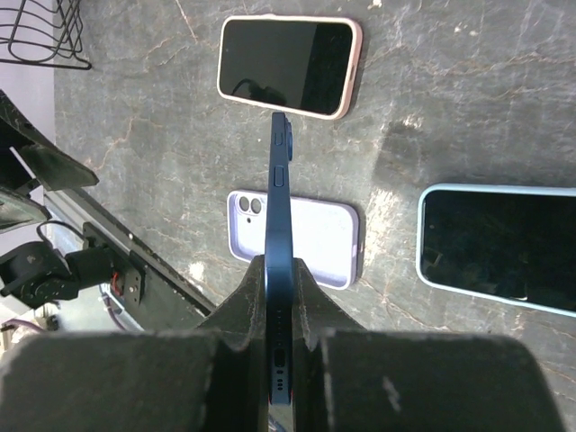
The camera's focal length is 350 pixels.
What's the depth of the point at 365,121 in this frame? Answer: Roughly 27.9 centimetres.
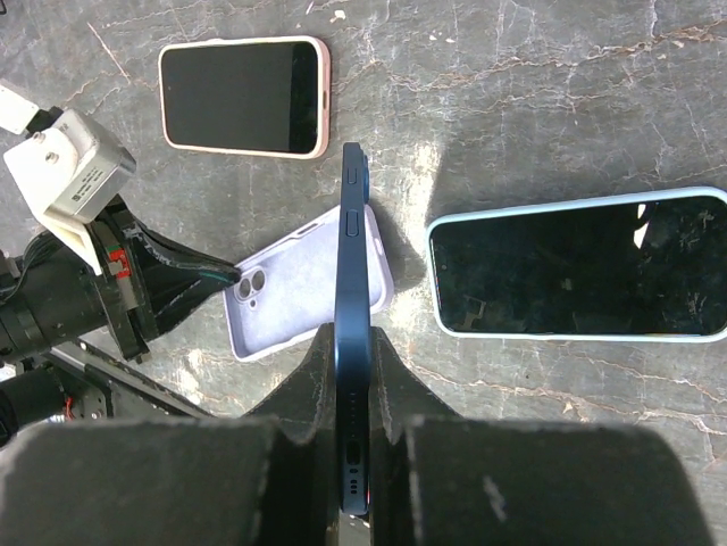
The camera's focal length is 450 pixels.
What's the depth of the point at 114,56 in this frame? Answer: Roughly 37.9 centimetres.
